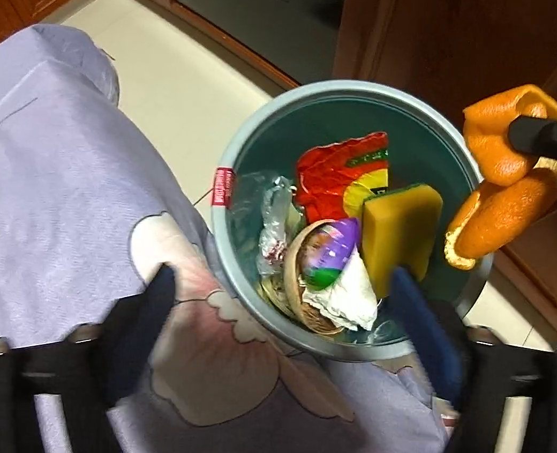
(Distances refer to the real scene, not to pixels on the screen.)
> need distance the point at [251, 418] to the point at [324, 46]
554 millimetres
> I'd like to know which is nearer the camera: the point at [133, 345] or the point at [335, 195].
the point at [133, 345]
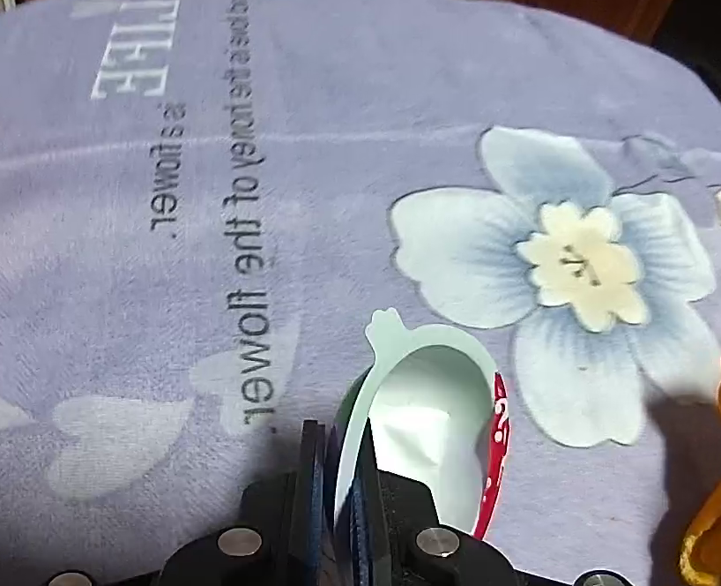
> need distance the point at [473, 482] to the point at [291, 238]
115 millimetres
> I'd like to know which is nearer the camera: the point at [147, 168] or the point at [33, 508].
the point at [33, 508]
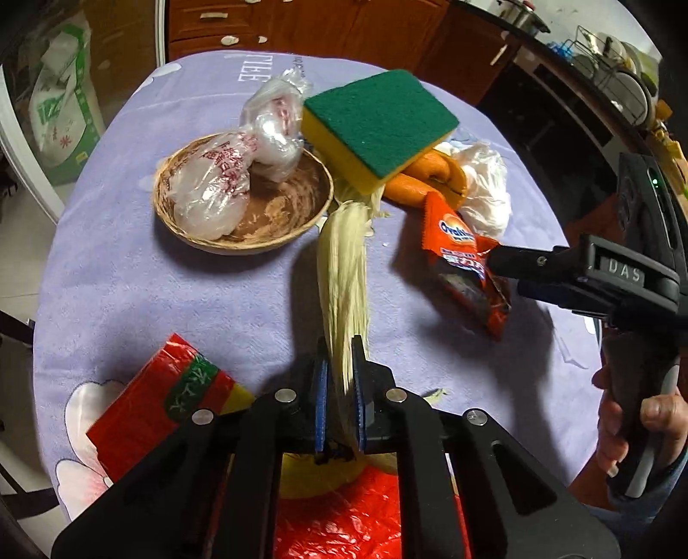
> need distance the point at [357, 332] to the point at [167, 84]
340 millimetres
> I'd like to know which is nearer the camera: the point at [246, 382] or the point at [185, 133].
the point at [246, 382]
